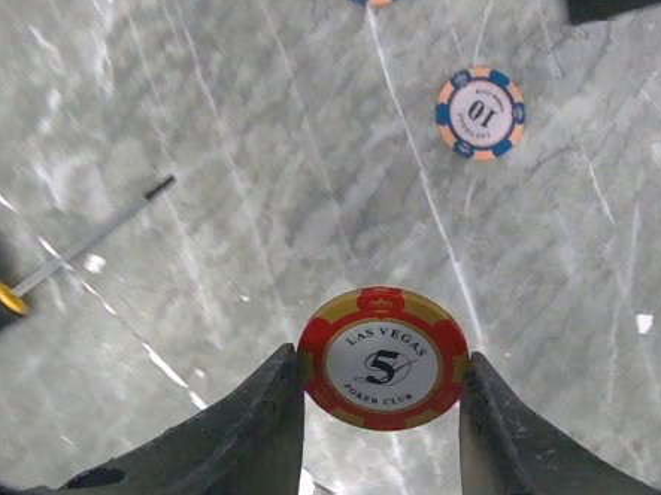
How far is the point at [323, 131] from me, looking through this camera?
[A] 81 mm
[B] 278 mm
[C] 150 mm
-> [B]
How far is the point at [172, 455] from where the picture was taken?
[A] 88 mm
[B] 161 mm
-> [A]
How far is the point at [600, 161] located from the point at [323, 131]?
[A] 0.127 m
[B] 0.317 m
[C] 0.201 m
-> [A]
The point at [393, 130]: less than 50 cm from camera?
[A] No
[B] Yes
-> [B]
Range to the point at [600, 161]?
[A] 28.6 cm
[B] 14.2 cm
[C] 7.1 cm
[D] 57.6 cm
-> [A]
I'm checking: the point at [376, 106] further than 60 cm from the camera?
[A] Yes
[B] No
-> [B]
